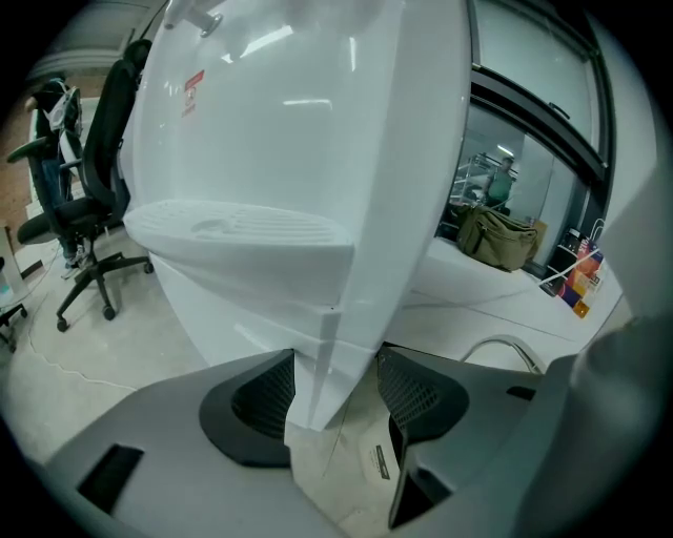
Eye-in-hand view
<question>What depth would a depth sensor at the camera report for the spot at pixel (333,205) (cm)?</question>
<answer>9.0 cm</answer>
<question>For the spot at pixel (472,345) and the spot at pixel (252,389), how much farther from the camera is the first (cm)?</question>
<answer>31.1 cm</answer>
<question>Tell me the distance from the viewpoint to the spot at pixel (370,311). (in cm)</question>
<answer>8.4 cm</answer>
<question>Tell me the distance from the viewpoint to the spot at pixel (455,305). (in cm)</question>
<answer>35.0 cm</answer>
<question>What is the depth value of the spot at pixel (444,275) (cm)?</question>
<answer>33.4 cm</answer>
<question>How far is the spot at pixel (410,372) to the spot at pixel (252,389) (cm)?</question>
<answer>8.0 cm</answer>
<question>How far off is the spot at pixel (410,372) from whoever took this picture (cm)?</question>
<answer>7.1 cm</answer>
